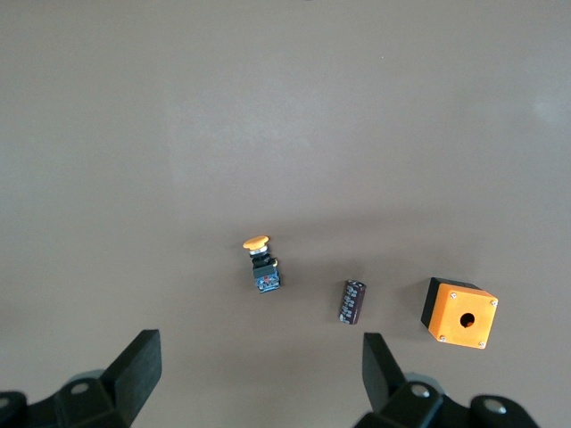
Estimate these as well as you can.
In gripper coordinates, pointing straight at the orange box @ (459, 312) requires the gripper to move down.
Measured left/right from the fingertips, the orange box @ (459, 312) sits 25.5 cm right.
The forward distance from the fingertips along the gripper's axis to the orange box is 30.5 cm.
